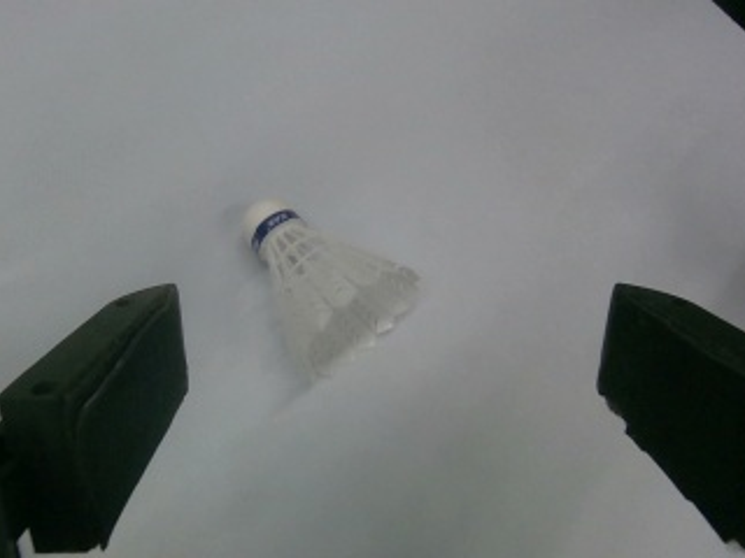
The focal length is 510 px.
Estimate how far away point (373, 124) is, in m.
0.282
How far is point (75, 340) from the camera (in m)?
0.073
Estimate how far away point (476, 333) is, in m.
0.252
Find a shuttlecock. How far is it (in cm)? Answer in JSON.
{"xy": [334, 289], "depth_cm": 18.5}
